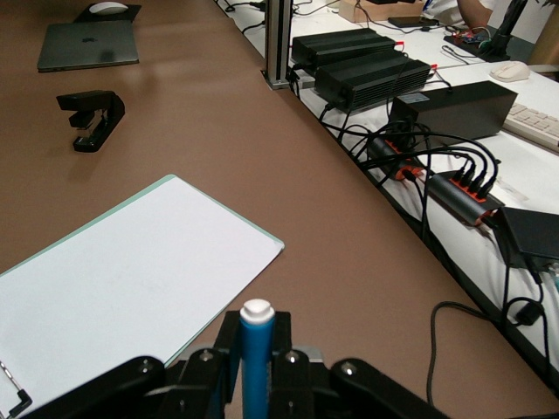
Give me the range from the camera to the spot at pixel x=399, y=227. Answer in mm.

461

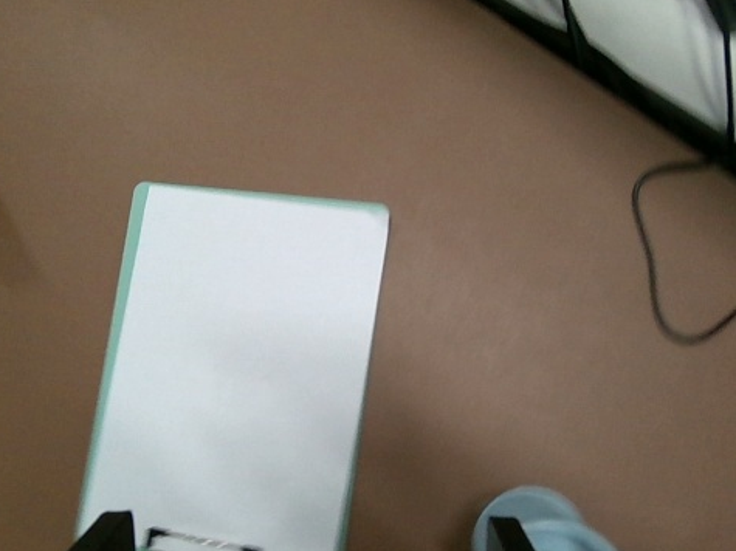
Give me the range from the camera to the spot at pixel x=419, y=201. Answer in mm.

482

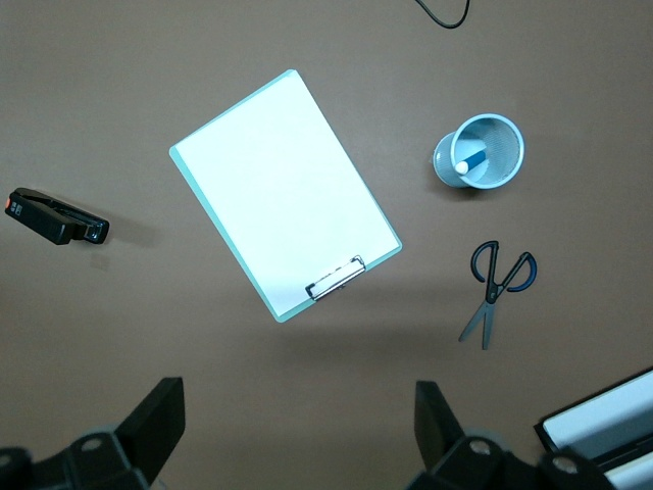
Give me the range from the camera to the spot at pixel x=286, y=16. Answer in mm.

565

